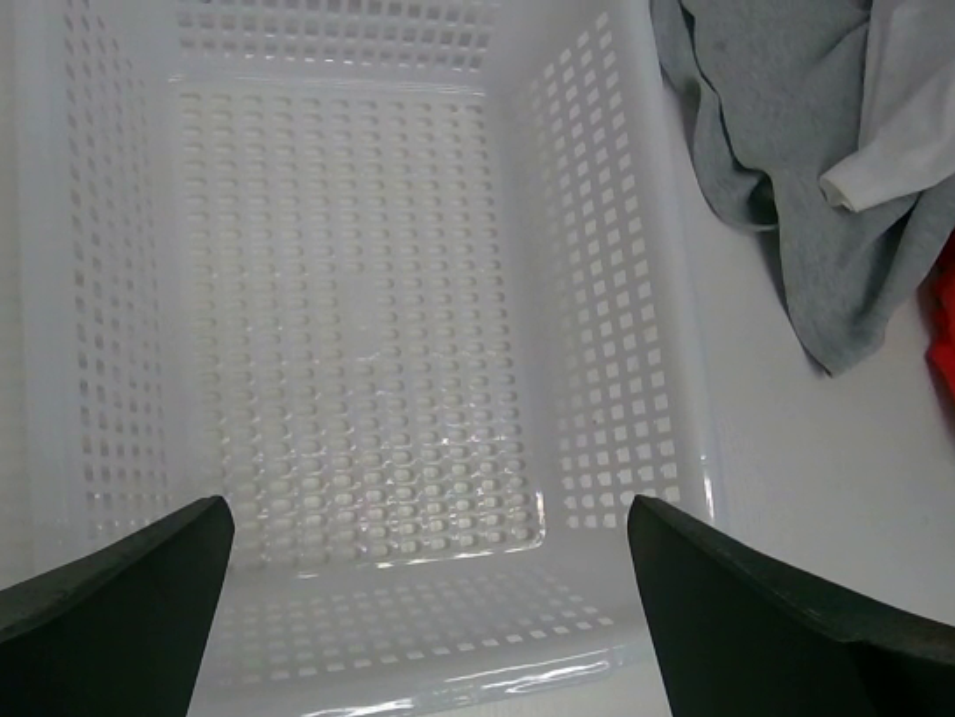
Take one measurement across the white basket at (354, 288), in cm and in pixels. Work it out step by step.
Physical size ≈ 26.3 cm
Edge pixels: (29, 375), (697, 345)
Size in the image = √((697 - 29)² + (375 - 345)²) = 669 px
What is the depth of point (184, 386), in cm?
33.9
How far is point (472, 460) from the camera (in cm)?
37.3
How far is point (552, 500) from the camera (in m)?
0.374
